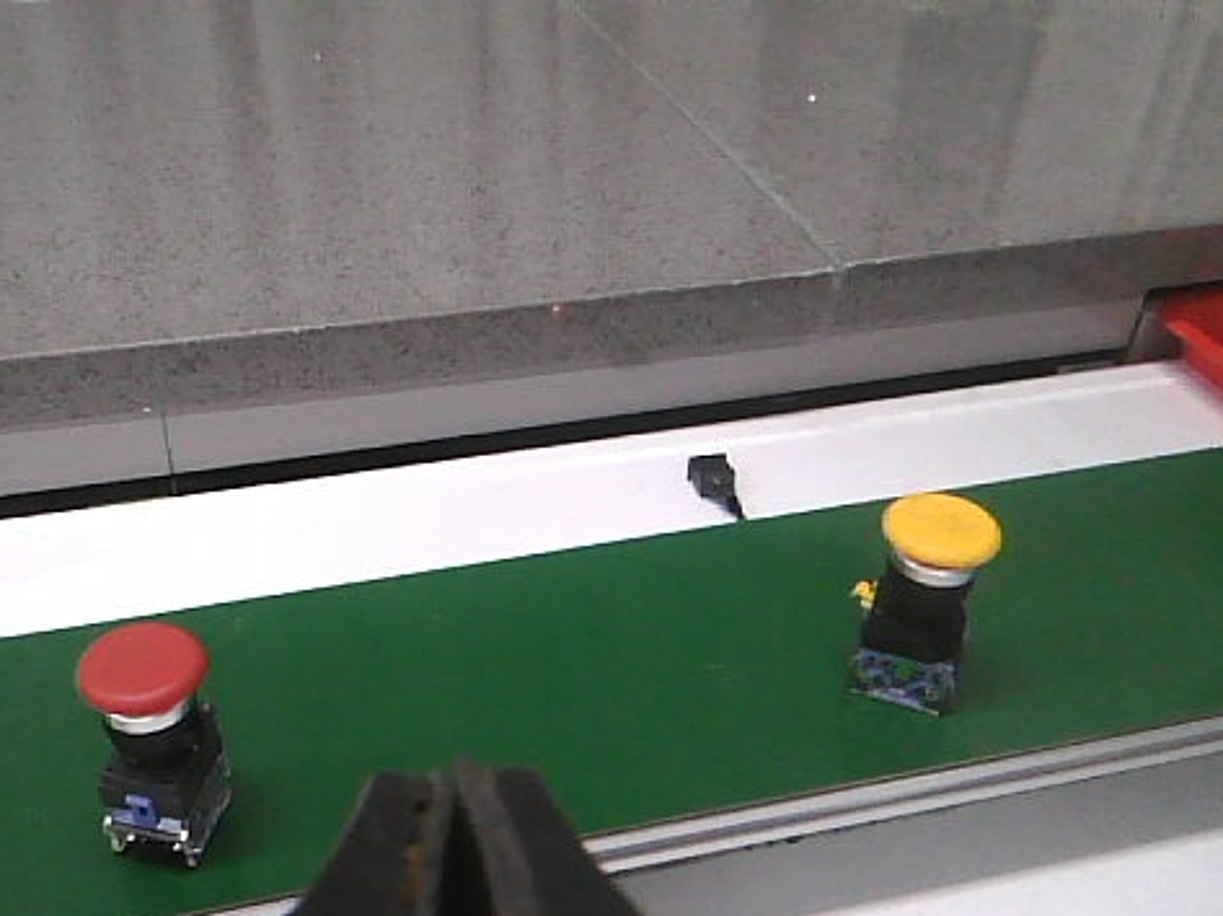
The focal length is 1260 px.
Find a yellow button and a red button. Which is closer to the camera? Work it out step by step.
Yellow button: at (945, 531), depth ≈ 42.7 cm
Red button: at (146, 666), depth ≈ 37.9 cm
Compare the depths: 37.9 < 42.7
Closer to the camera: red button
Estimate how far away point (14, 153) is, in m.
0.82
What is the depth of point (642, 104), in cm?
88.6
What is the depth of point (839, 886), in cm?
48.8
